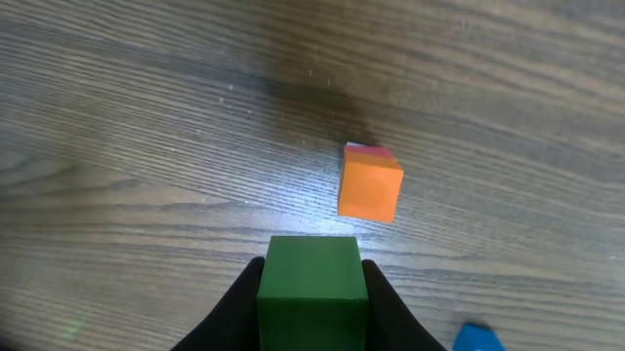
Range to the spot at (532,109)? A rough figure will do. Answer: 0.20 m
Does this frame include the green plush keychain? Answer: No
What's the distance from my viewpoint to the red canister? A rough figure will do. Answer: No red canister visible
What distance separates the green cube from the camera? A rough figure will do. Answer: 0.09 m
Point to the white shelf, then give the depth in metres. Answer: Not in view
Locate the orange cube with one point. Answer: (369,190)
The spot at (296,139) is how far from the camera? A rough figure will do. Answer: 0.22 m
